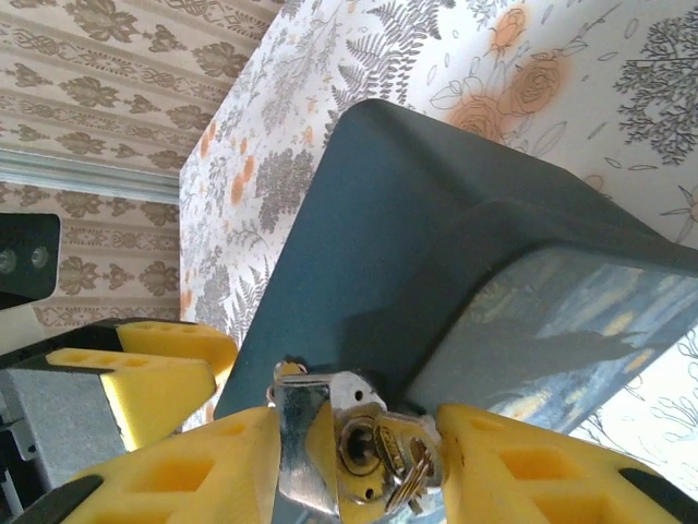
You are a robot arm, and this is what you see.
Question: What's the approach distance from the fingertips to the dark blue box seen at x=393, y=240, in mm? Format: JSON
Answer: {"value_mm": 26}

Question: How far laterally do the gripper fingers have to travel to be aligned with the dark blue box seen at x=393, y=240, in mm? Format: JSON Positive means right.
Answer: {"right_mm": 9}

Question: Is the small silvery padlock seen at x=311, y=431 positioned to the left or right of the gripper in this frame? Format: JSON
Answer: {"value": "left"}

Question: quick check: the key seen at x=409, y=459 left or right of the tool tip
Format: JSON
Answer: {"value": "right"}

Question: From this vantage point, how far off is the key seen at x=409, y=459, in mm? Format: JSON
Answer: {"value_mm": 87}

